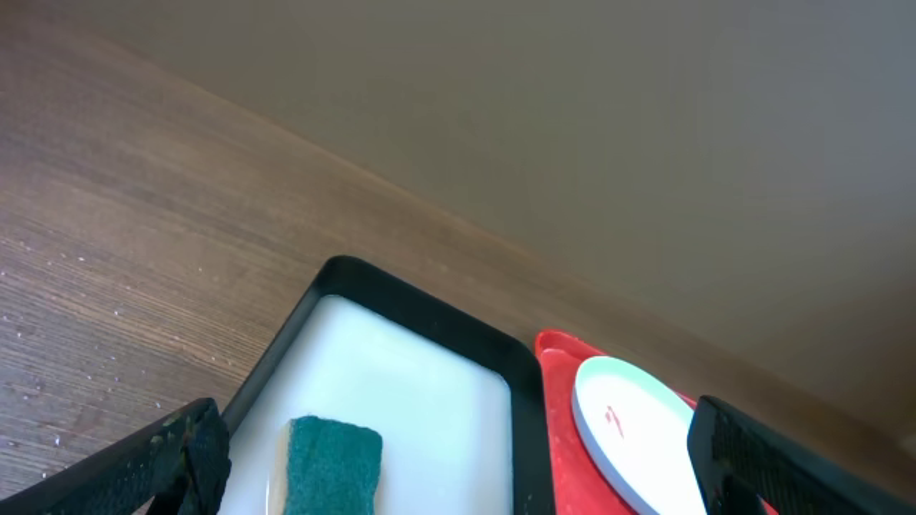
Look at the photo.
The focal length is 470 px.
**Is the white plate at (x=631, y=415) to the gripper's left or to its right?**
right

**Guess how far the white plate at (x=631, y=415) is from the lens. I need it in inches. Roughly is fine.**
18

